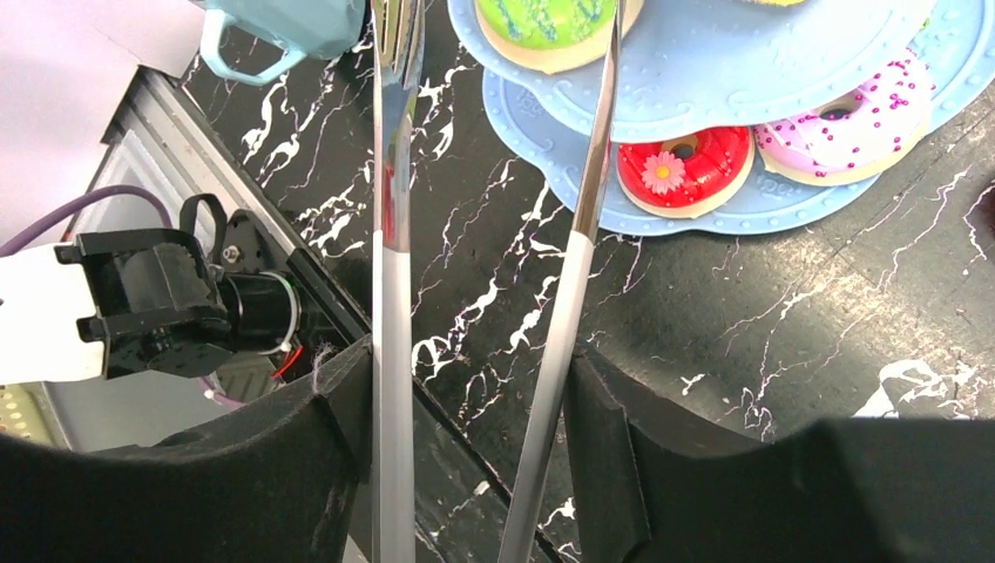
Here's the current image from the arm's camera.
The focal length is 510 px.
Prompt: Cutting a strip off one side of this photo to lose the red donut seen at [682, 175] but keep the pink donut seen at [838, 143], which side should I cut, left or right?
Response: left

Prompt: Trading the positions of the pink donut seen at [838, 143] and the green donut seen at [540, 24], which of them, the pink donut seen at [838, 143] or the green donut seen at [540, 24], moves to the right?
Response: the green donut

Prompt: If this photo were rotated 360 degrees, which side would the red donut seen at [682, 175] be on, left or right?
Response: right

